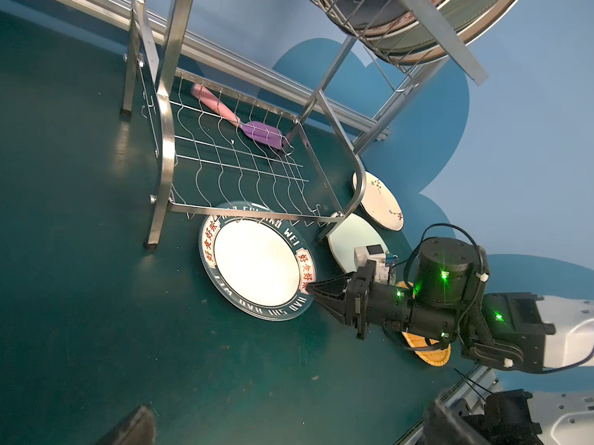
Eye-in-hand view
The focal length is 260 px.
What's the horizontal offset of the dish rack at (161, 134) from the tool tip in this view, in inches? Answer in JSON. Positive means right.
Answer:
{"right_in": -4.5}
